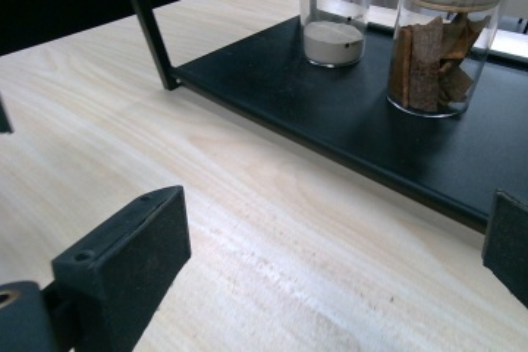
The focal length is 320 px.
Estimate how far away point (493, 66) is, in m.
0.280
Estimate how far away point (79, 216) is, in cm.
18.3
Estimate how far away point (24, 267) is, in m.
0.160
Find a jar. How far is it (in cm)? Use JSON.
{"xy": [443, 33], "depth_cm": 19.1}
